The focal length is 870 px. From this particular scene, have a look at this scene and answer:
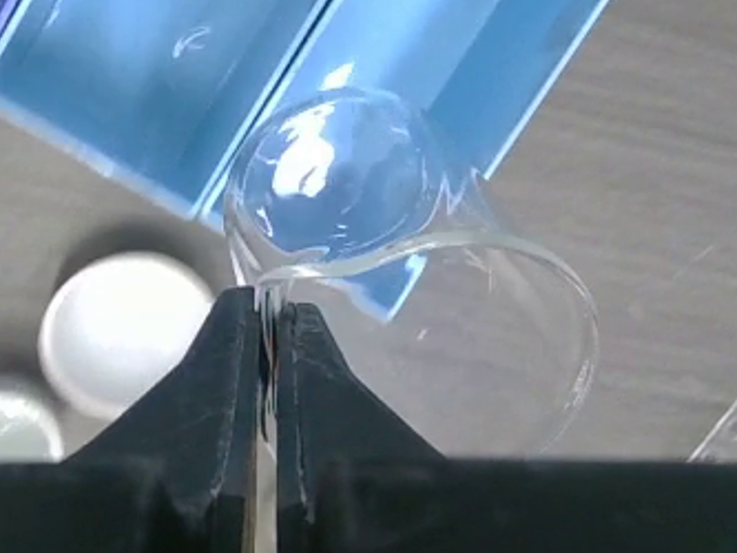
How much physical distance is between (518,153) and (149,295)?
157 mm

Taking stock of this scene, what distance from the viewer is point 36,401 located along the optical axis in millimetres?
305

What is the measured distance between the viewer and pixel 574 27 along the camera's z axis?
273mm

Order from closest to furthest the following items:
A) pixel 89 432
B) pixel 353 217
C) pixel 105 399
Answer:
pixel 353 217 → pixel 105 399 → pixel 89 432

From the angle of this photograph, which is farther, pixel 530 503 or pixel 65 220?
pixel 65 220

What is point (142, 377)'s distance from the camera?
329 mm

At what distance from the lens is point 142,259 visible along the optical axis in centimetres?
30.8

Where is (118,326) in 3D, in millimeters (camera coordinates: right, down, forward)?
(-94, 19, 321)

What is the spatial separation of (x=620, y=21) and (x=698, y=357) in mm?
158

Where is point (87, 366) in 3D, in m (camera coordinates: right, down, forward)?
(-0.106, 0.034, 0.320)

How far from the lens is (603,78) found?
35.4 centimetres

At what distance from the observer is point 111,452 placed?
79 millimetres

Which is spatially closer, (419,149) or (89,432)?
(419,149)

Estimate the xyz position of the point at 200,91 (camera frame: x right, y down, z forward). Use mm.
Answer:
(-63, -69, 315)

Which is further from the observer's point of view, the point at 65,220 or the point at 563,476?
the point at 65,220

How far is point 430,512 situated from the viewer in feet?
0.112

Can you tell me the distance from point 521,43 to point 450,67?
0.138ft

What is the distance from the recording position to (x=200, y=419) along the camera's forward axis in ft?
0.293

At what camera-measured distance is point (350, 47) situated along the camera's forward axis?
324 mm

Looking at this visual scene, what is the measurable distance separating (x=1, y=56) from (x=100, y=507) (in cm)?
22.9

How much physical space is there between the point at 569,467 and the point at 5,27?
0.763 feet

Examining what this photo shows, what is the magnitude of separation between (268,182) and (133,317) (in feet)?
0.492

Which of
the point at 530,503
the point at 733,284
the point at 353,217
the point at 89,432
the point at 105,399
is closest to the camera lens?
the point at 530,503
